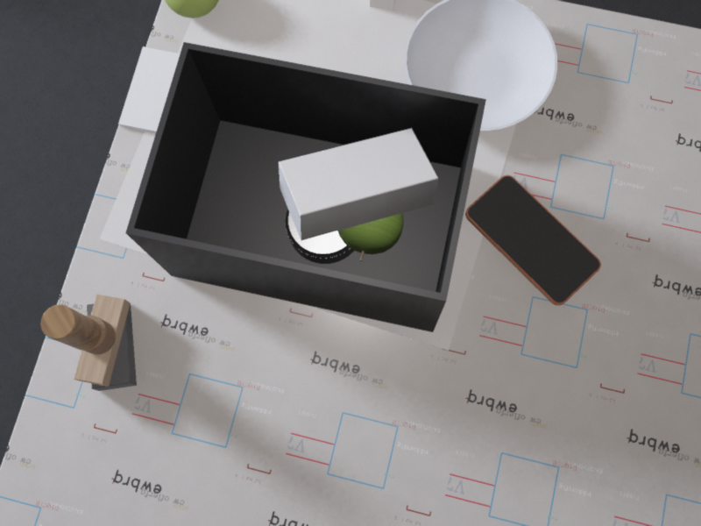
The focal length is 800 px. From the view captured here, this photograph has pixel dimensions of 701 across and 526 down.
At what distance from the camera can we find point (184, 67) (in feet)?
2.556

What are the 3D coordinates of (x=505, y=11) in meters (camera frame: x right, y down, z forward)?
(0.183, -0.297, 0.940)

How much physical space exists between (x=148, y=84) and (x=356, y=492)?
529 millimetres

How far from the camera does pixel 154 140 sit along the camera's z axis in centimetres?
75.5

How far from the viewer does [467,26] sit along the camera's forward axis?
952mm

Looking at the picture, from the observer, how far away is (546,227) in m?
0.889

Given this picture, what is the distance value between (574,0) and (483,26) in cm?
117.8

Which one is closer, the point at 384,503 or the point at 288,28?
the point at 384,503

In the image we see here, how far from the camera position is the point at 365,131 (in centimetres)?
87.6

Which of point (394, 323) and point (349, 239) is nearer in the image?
point (349, 239)

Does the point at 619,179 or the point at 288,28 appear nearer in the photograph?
the point at 619,179

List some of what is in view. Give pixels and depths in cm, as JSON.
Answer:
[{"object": "cylinder", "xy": [70, 327], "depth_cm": 73.4}, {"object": "block", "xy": [105, 361], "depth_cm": 82.9}, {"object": "box", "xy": [357, 183], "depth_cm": 75.7}, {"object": "bowl", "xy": [485, 56], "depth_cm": 94.8}]

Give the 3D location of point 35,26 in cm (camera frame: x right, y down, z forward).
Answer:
(-80.1, -60.1, 202.3)

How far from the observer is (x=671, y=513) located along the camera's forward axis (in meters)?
0.818

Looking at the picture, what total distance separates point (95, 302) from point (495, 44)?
54.8 centimetres

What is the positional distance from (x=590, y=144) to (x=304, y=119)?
0.332 m

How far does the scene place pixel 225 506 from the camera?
0.834 metres

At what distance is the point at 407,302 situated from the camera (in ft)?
2.451
